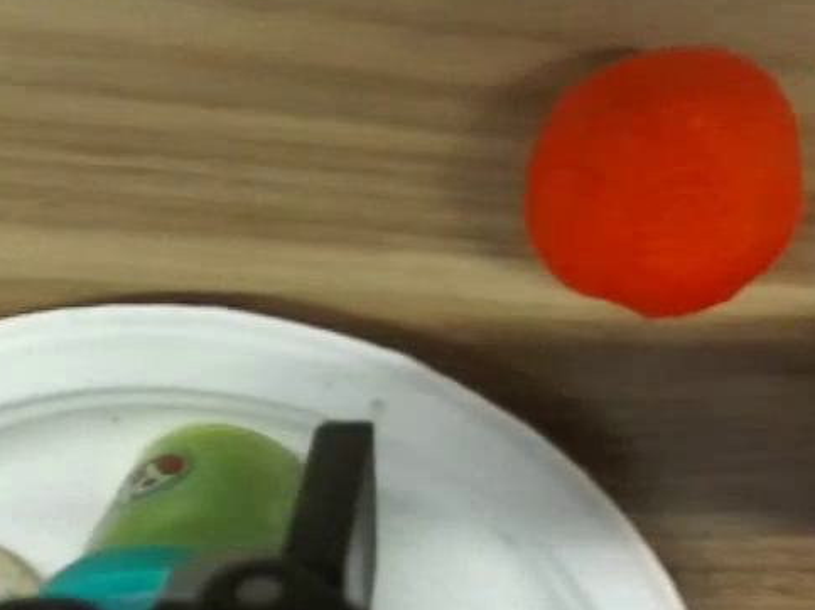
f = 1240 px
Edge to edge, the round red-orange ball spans 4.2cm.
